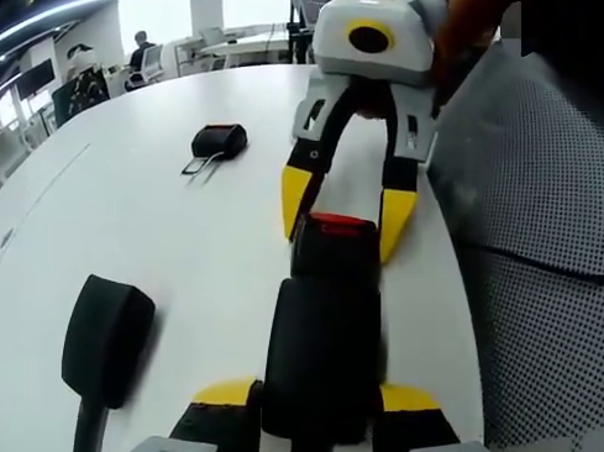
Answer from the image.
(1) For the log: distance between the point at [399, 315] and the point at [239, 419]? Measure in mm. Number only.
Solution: 109
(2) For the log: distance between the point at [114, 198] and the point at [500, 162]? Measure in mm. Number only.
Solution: 369
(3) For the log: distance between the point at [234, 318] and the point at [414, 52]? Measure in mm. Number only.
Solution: 194
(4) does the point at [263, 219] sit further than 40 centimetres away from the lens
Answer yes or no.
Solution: No.
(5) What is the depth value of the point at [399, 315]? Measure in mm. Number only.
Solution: 141
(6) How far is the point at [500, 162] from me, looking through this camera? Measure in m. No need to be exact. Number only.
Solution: 0.16
